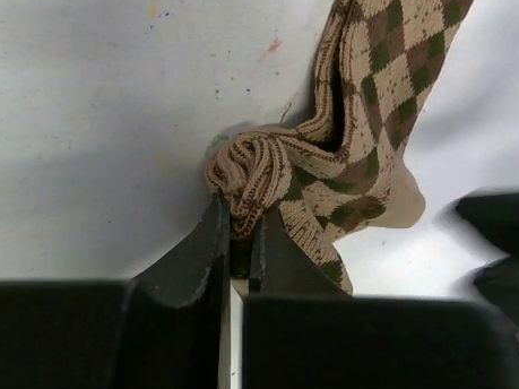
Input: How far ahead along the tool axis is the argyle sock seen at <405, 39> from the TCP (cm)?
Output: 7.8 cm.
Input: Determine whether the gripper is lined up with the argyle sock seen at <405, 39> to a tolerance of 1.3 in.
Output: No.
